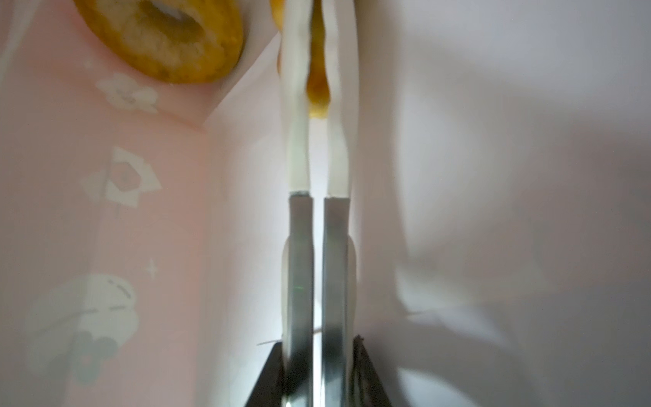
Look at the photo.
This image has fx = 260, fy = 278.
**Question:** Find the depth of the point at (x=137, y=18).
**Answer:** 15.0 centimeters

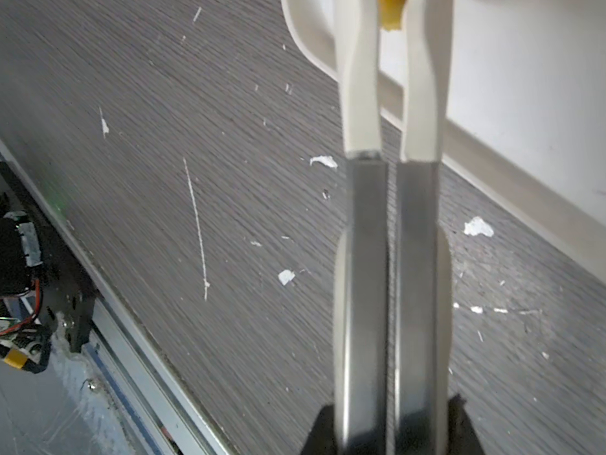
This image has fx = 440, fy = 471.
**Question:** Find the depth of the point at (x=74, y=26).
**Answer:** 34.4 centimeters

